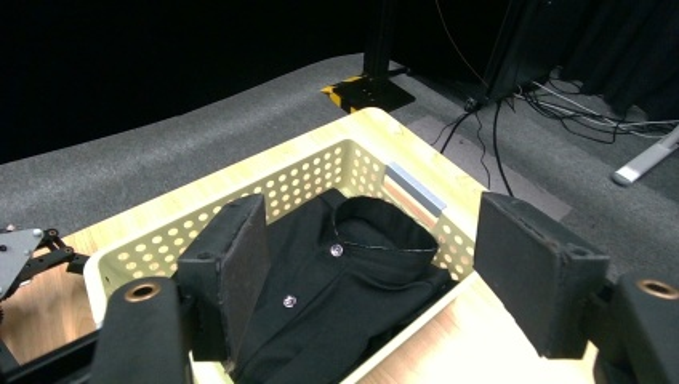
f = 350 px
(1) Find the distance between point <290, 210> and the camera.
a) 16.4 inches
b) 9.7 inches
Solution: a
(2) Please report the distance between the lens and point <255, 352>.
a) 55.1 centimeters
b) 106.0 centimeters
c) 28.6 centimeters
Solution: c
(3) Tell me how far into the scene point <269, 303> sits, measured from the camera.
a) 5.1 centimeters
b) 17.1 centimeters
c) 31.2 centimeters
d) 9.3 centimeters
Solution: c
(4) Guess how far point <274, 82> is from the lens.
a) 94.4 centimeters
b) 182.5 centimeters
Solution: b
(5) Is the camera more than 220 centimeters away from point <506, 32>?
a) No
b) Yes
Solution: a
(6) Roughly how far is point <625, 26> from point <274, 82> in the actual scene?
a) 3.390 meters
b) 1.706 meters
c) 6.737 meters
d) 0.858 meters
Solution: b
